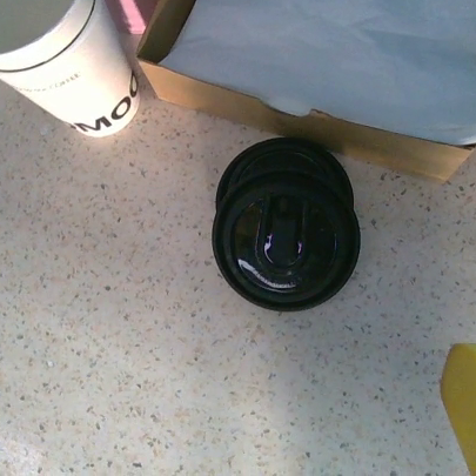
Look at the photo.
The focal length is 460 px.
Query: How wide must the gripper open to fit around the black lid at (286, 240)?
1: 374 millimeters 2: 87 millimeters 3: 777 millimeters 4: 180 millimeters
Result: 2
